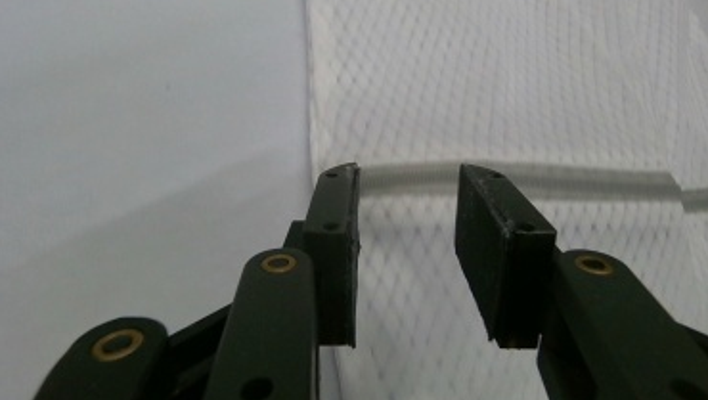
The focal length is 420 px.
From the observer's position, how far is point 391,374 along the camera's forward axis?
0.399 feet

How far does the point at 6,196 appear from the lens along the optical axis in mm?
122

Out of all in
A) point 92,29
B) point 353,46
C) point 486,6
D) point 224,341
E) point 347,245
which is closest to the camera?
point 224,341

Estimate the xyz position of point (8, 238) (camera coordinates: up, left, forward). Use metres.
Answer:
(-0.011, 0.097, 0.119)

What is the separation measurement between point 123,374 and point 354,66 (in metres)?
0.147

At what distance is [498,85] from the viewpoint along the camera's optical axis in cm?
19.3

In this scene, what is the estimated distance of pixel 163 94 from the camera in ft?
0.477

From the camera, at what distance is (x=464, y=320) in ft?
0.460

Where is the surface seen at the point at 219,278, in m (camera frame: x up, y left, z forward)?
(-0.024, 0.041, 0.128)

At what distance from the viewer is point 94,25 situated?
148 mm

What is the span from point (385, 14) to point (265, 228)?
11.7cm

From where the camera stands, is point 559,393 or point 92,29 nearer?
point 559,393

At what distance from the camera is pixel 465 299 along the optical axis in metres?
0.144

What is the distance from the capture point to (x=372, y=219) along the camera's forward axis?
5.73 inches

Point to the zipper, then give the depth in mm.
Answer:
(538, 178), 178 mm

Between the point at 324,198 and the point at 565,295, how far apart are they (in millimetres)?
50

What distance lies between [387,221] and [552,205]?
0.265 feet

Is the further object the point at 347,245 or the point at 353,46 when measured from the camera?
the point at 353,46
